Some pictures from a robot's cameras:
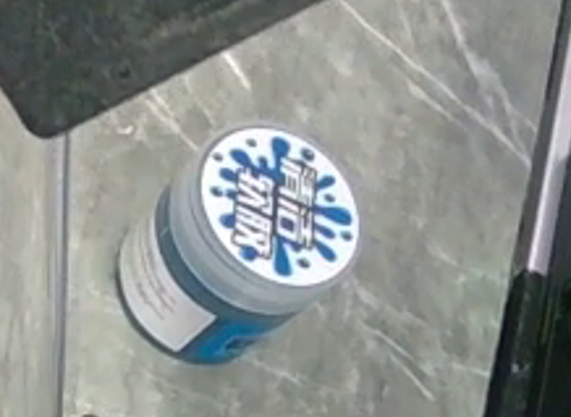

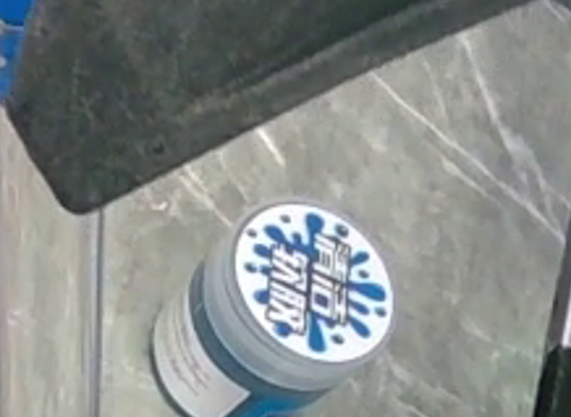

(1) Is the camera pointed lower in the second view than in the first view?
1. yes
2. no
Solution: 2. no
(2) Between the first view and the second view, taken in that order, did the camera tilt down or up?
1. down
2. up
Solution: 2. up
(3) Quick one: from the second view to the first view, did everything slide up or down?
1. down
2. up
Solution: 2. up
